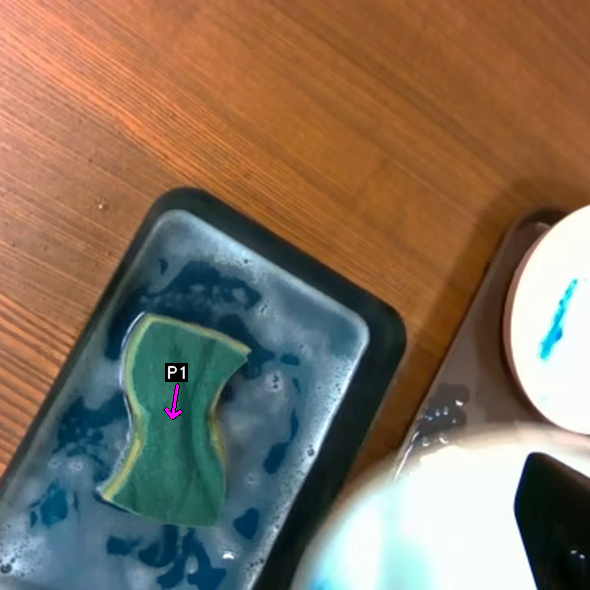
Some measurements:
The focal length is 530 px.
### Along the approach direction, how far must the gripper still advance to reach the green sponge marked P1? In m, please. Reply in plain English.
The remaining forward travel before the fingers are even with the green sponge marked P1 is 0.169 metres.

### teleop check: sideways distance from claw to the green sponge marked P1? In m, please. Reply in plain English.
Centering the tool tip on the green sponge marked P1 calls for a sideways translation of 0.045 metres left.

